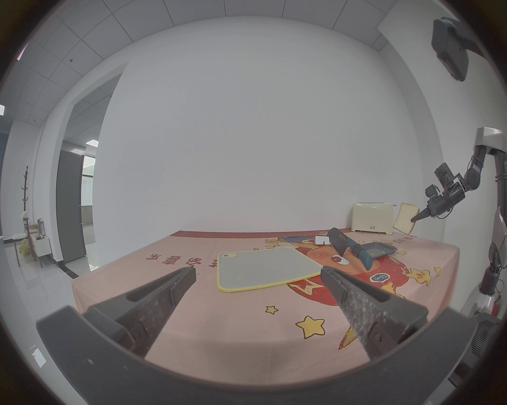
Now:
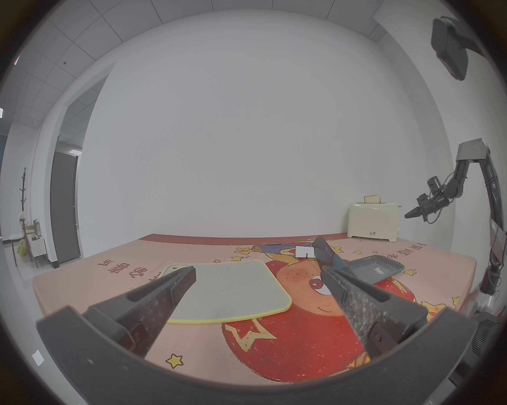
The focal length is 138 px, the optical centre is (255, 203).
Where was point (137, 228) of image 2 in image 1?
[164, 225]
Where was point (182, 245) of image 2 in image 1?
[216, 238]
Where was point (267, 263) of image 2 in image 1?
[296, 248]
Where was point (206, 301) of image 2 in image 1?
[268, 273]
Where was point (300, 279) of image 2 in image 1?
[324, 257]
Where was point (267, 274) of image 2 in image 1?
[299, 255]
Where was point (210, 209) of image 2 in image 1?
[237, 208]
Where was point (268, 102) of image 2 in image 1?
[286, 114]
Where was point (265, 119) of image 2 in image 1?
[283, 129]
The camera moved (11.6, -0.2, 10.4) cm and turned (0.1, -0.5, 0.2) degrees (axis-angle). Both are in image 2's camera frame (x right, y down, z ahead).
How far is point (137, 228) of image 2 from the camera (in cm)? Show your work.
Match in image 1: (164, 225)
Lens distortion: too large to triangulate
Depth by eye ~ 58.5 cm
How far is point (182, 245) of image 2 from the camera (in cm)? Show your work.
Match in image 1: (216, 238)
Lens distortion: too large to triangulate
Depth by eye ~ 47.9 cm
